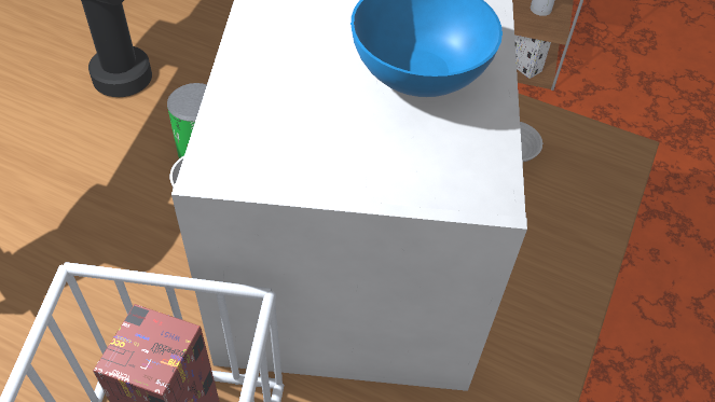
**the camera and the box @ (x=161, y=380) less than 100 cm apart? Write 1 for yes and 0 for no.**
1

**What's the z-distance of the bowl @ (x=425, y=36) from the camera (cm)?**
roughly 78 cm

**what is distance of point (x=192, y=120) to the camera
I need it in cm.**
roughly 101 cm

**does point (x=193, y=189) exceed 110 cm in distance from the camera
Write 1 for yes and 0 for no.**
0

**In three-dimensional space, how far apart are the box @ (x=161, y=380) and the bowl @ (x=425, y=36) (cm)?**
roughly 43 cm

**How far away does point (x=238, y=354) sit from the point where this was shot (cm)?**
roughly 87 cm

